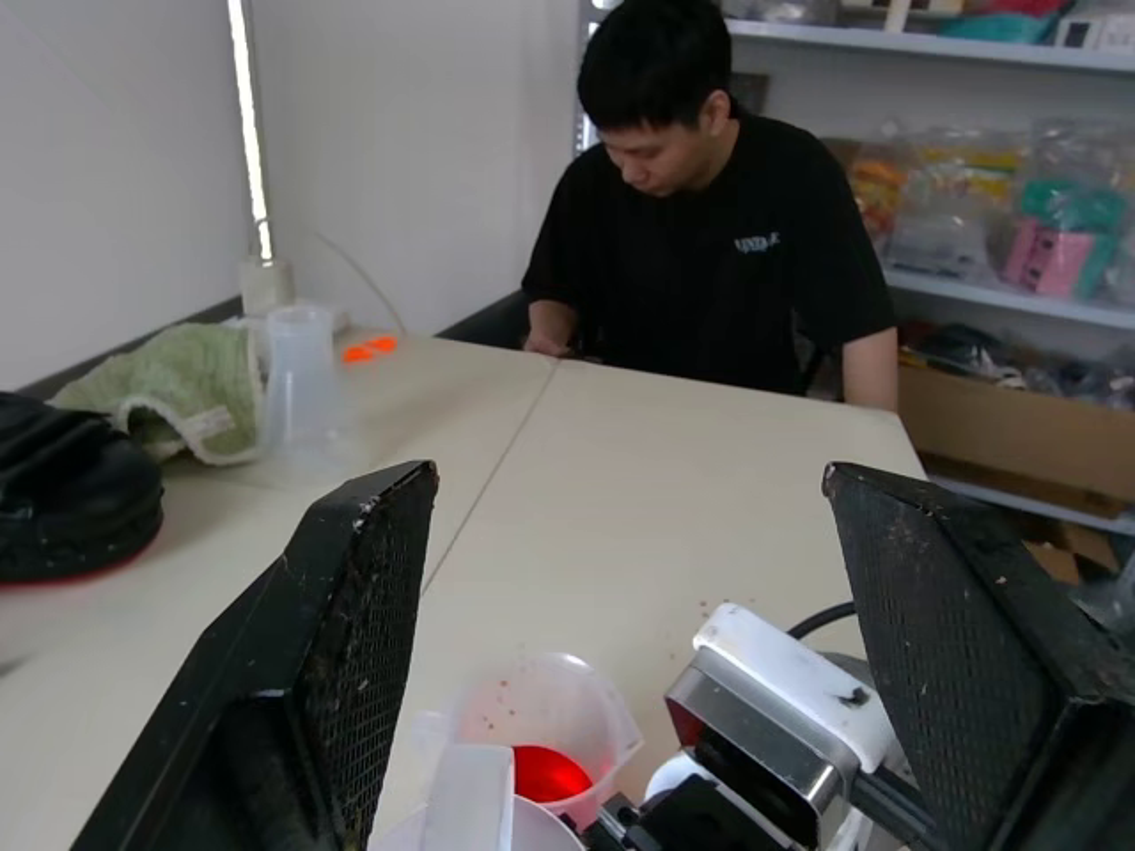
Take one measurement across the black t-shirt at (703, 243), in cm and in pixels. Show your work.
Physical size ≈ 50.0 cm
Edges: (547, 220), (880, 271)
Size in pixels = √((880 − 547)² + (271 − 220)²) = 337 px
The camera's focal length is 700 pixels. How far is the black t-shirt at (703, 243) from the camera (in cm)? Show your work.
Distance = focal length × physical size ÷ size in pixels = 700 × 50.0 ÷ 337 = 103.9 cm
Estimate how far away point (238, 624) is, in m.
0.063
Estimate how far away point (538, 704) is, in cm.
31.8
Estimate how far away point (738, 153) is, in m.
0.950
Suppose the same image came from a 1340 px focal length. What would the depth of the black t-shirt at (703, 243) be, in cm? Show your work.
Distance = focal length × physical size ÷ size in pixels = 1340 × 50.0 ÷ 337 = 198.8 cm
